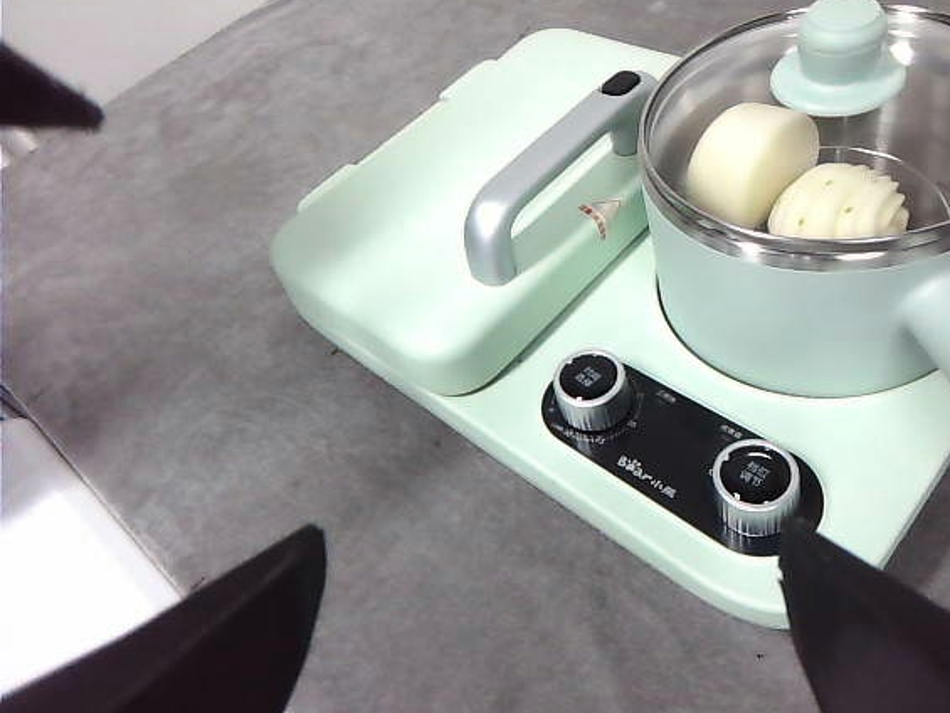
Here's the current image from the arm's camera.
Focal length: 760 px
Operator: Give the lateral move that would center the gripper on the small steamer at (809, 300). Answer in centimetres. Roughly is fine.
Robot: 10 centimetres to the right
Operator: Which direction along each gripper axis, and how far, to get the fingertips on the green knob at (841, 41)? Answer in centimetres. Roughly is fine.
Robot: 10 centimetres to the right, 8 centimetres up, 19 centimetres forward
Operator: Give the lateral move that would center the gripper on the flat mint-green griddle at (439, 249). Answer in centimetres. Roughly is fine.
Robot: 6 centimetres to the left
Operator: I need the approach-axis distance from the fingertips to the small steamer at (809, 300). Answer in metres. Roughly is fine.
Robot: 0.17 metres
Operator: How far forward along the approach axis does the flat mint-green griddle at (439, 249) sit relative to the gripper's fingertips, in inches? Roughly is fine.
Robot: 11 inches
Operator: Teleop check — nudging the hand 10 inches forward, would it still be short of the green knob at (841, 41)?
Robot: no
